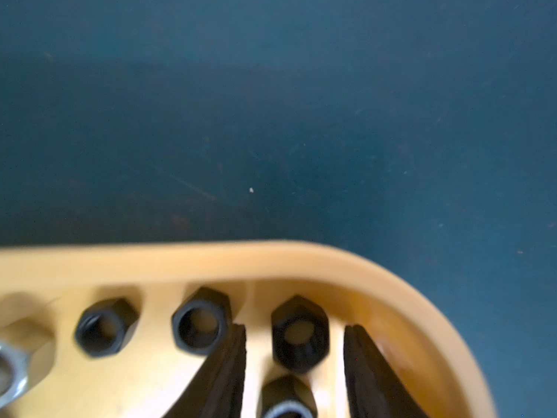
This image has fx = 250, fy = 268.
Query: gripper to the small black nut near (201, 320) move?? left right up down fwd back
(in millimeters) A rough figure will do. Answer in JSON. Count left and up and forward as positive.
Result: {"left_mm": 35, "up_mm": 2, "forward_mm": 7}
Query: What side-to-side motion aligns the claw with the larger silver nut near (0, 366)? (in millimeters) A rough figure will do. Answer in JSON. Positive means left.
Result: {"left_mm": 102}
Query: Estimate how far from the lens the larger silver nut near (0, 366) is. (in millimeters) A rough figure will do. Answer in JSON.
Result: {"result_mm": 89}
